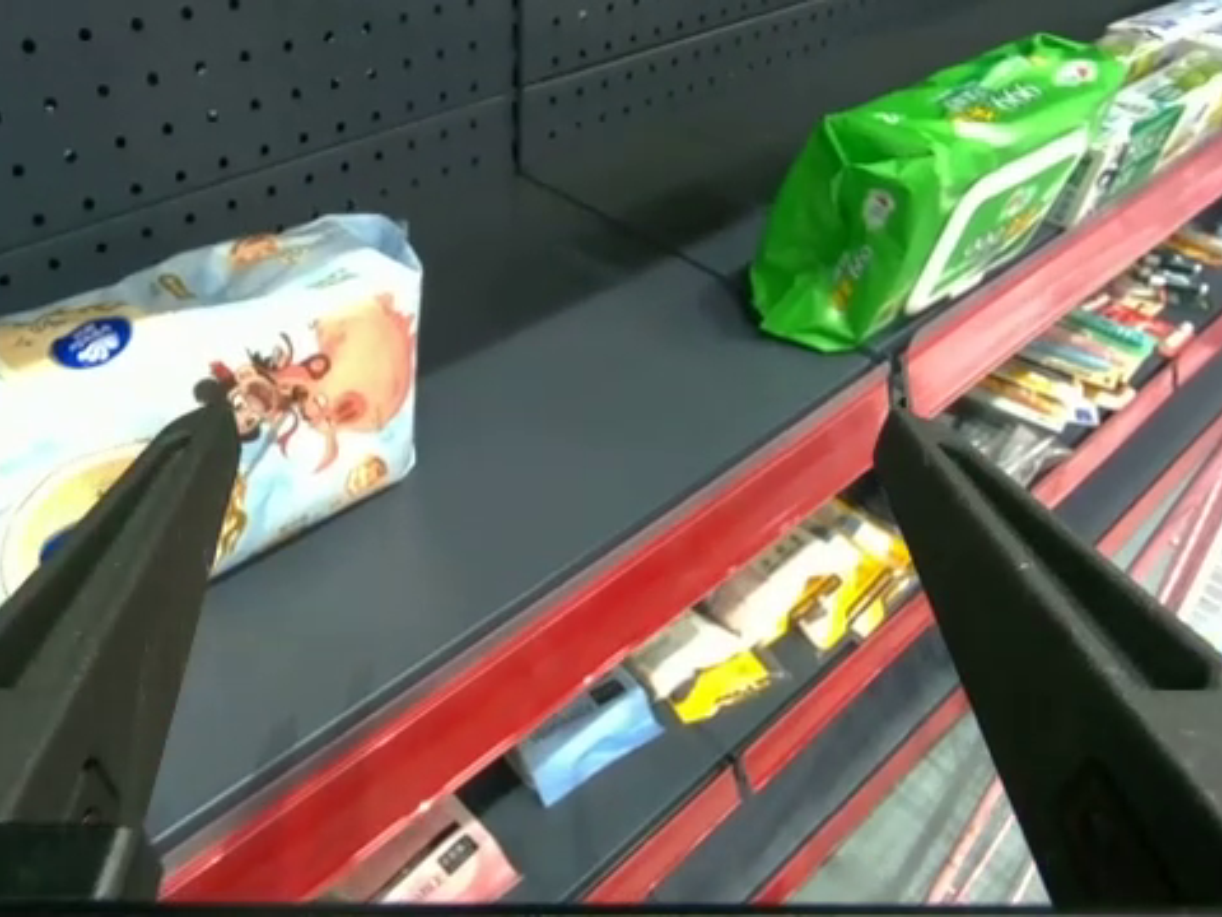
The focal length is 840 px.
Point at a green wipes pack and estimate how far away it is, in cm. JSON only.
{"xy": [927, 174], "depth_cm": 35.1}
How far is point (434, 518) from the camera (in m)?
0.35
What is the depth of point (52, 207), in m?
0.43
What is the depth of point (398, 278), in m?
0.30
